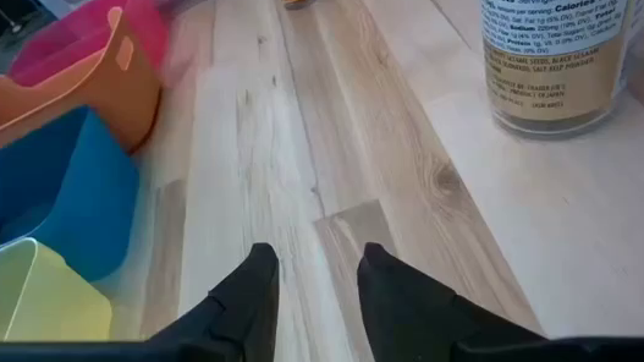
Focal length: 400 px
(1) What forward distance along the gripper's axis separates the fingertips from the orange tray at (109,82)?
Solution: The orange tray at (109,82) is 23.7 centimeters ahead.
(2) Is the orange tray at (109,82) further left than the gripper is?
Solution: yes
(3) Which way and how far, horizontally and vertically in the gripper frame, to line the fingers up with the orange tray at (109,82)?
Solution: Shift 15.0 centimeters left and 3.3 centimeters up.
